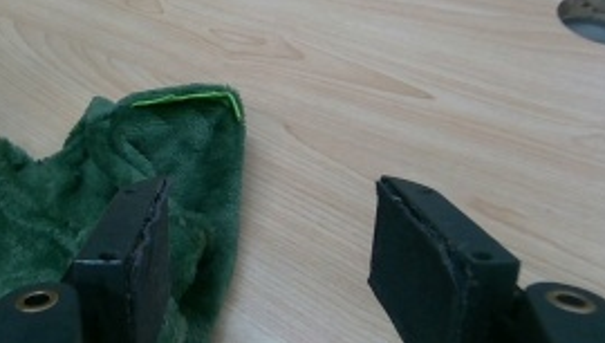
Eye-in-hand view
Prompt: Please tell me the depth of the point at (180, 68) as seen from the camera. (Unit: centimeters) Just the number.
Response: 27

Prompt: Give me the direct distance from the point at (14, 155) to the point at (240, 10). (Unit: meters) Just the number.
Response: 0.16

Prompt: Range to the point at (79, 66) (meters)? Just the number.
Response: 0.27

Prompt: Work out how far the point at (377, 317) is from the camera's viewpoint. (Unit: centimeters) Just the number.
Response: 18

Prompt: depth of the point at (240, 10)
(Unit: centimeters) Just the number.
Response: 30

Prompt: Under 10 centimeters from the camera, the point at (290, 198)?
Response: no

